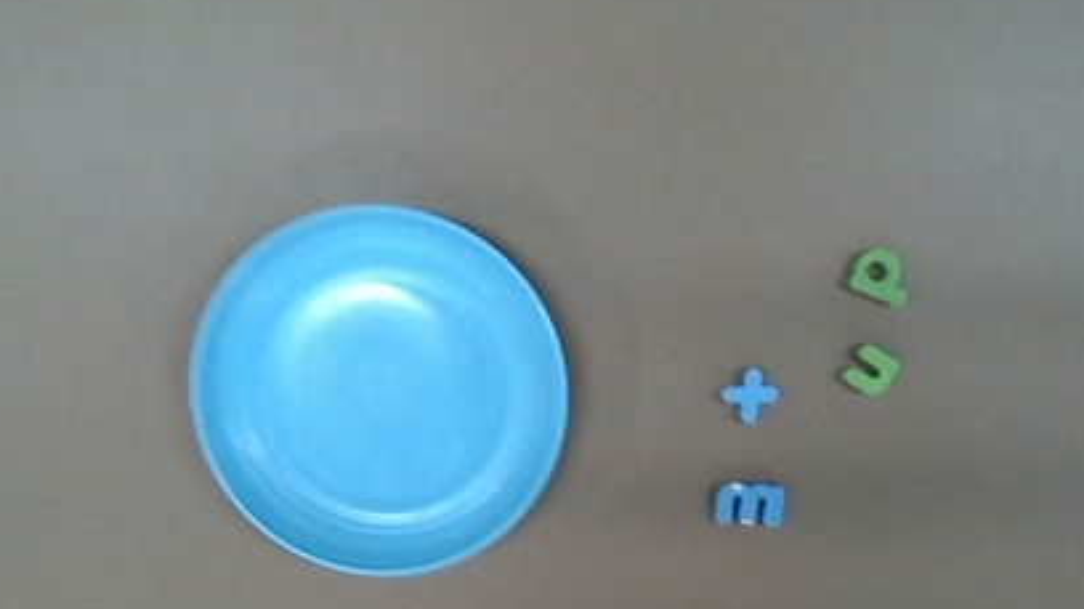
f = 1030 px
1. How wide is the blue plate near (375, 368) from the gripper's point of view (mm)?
~199 millimeters
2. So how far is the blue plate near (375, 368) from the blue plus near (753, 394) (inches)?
~8.1 inches
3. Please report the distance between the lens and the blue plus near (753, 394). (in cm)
~56.2 centimeters
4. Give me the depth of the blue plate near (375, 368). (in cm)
~56.2 centimeters
